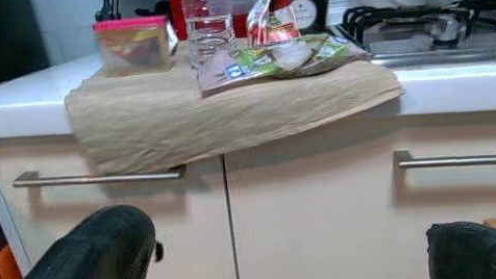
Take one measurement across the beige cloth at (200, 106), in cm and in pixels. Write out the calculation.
Actual size ≈ 30.8 cm
Edges: (75, 133), (384, 68)
Size in pixels = sqrt((384 - 75)^2 + (133 - 68)^2) = 316 px
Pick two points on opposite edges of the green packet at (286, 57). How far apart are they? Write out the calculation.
Actual size ≈ 16.5 cm
Edges: (198, 75), (355, 44)
Size in pixels = sqrt((355 - 198)^2 + (75 - 44)^2) = 160 px
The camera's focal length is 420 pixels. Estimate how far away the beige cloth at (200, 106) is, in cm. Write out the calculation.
Distance from the camera = focal length * actual size / size in pixels = 420 * 30.8 / 316 = 40.9 cm
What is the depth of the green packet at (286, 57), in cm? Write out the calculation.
Distance from the camera = focal length * actual size / size in pixels = 420 * 16.5 / 160 = 43.3 cm
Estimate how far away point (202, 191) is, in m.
0.457
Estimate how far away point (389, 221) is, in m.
0.454
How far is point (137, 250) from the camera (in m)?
0.090
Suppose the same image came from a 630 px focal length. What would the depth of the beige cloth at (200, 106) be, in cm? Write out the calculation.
Distance from the camera = focal length * actual size / size in pixels = 630 * 30.8 / 316 = 61.4 cm
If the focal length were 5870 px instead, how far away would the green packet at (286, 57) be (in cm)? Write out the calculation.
Distance from the camera = focal length * actual size / size in pixels = 5870 * 16.5 / 160 = 605.3 cm
